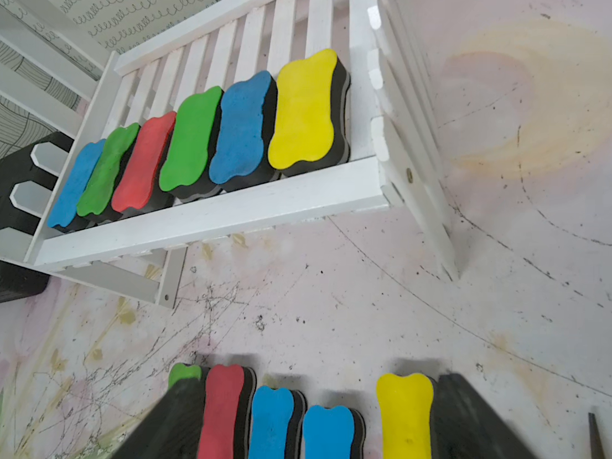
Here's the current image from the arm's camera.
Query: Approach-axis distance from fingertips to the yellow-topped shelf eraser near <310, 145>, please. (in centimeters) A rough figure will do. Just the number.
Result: 11
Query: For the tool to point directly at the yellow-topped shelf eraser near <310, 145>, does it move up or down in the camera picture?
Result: up
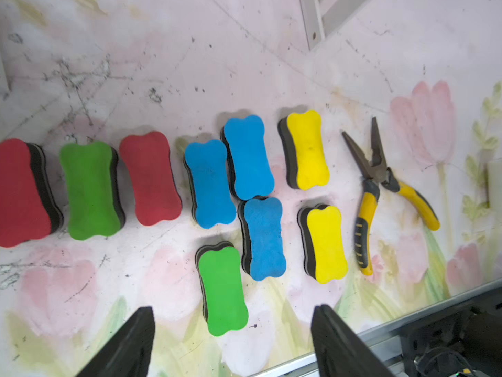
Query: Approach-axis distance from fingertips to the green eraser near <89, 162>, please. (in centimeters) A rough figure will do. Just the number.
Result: 11
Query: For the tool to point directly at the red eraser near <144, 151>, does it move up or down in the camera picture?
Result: up
